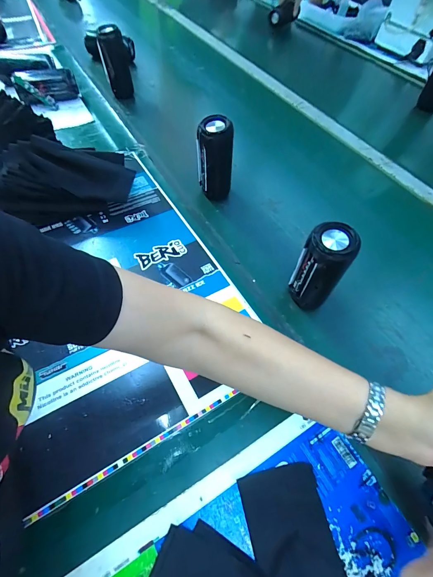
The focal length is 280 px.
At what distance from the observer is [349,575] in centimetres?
28.5

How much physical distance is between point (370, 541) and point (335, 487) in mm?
55

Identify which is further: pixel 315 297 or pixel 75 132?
pixel 75 132

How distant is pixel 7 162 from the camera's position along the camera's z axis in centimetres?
45.3

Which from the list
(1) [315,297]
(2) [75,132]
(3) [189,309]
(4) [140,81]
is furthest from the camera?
(4) [140,81]

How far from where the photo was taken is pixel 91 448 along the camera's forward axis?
32.7 cm

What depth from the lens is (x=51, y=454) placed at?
319 mm

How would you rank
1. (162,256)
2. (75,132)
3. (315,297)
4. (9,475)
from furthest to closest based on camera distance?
(75,132)
(162,256)
(315,297)
(9,475)

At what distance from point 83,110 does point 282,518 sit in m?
0.901

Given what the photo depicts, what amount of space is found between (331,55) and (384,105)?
0.951 feet

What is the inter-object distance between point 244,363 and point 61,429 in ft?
0.783

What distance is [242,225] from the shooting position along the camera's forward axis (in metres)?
0.553

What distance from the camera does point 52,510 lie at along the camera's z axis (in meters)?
0.296

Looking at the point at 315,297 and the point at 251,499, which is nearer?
the point at 251,499

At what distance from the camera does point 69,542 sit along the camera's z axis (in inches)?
11.17

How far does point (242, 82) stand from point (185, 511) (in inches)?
40.18

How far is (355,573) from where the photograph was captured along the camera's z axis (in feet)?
0.939

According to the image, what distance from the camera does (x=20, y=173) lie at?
1.502 feet

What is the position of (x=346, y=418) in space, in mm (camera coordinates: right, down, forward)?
(118, 119, 259)

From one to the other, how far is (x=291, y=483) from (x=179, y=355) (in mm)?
200

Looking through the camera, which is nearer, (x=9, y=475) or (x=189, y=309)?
(x=189, y=309)

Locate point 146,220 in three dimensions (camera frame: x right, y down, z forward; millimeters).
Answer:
(-131, -128, 530)

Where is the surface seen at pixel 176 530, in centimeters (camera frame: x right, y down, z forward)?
(-4.2, 25.1, 29.4)
